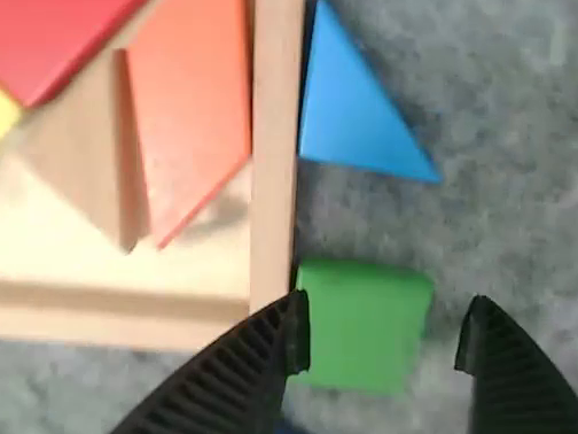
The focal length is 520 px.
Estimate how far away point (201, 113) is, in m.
0.124
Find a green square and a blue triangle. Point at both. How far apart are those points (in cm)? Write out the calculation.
Green square: at (362, 325), depth ≈ 13.9 cm
Blue triangle: at (351, 119), depth ≈ 12.1 cm
Gap across the image ≈ 5.2 cm
Depth gap = 13.9 − 12.1 = 1.8 cm
Total distance = √(gap across the image² + depth gap²) = √(5.2² + 1.8²) = 5.5 cm
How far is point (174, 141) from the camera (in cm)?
12.6
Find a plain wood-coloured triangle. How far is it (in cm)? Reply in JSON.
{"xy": [76, 170], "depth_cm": 12.9}
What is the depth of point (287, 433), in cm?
15.9
